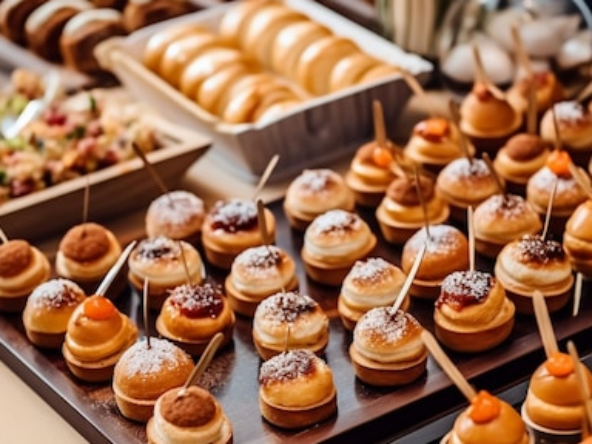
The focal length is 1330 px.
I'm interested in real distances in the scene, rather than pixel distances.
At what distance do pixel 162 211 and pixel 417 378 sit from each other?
2.43 feet

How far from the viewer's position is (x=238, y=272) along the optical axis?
256 centimetres

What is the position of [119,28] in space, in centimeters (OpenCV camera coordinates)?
(-50, -55, 379)

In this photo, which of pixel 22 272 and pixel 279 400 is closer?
pixel 279 400

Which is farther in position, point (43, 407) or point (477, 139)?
point (477, 139)

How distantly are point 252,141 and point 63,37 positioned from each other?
90 cm

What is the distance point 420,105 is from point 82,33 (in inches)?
37.6

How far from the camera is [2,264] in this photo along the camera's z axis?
2607 mm

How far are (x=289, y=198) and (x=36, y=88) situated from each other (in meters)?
0.94

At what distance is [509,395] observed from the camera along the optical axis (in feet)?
7.15

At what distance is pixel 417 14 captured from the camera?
3.47 m

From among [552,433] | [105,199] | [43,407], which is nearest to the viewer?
[552,433]

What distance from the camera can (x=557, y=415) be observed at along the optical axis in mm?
2068

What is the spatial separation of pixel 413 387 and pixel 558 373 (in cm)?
32

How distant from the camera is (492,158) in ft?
10.0

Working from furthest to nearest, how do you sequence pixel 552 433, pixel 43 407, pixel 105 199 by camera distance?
1. pixel 105 199
2. pixel 43 407
3. pixel 552 433

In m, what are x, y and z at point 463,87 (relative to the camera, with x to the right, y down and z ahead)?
(0.43, -0.34, 3.37)

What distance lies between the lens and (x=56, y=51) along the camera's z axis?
12.4 feet

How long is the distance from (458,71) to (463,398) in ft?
4.07

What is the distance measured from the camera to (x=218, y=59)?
335cm

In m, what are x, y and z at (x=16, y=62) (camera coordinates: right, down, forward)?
(-0.79, -0.45, 3.76)

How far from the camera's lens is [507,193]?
2.93m
